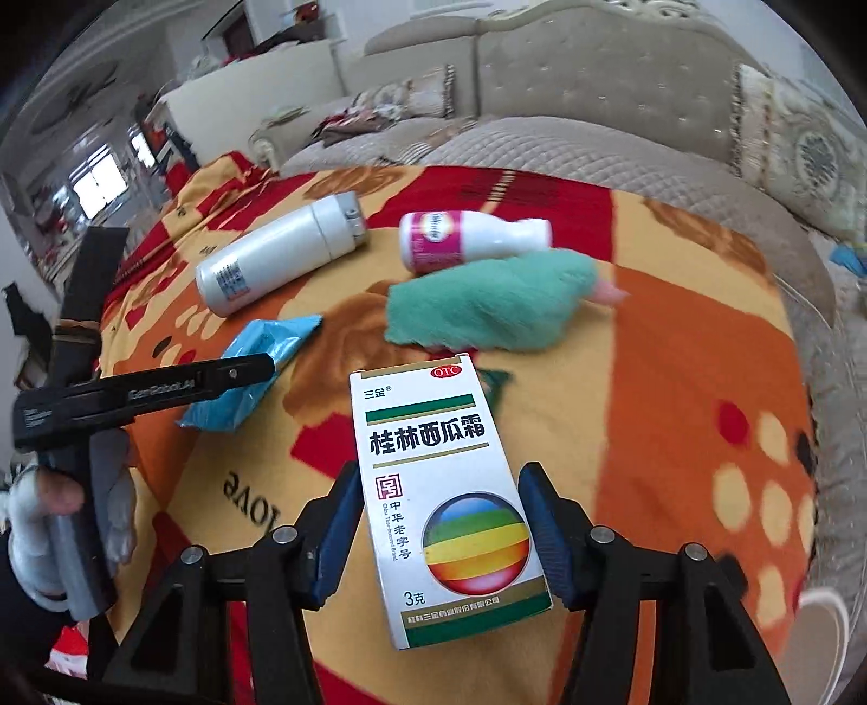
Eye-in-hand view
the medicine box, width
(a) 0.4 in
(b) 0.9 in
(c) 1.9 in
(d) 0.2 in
(c) 1.9 in
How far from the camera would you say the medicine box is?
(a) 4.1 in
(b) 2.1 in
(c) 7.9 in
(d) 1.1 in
(a) 4.1 in
